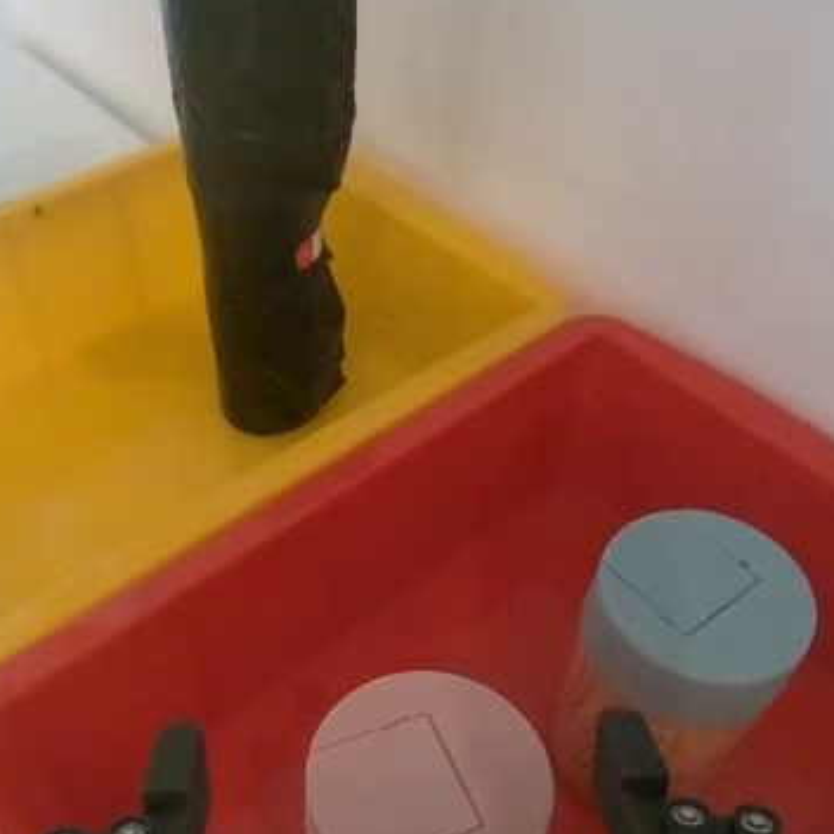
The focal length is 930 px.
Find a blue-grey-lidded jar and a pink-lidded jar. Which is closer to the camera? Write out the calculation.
Blue-grey-lidded jar: at (700, 608), depth ≈ 19.5 cm
Pink-lidded jar: at (428, 790), depth ≈ 17.2 cm
Depths: 17.2 < 19.5
Closer: pink-lidded jar
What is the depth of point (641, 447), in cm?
28.8
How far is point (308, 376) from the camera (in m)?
0.324
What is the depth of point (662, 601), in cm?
19.7
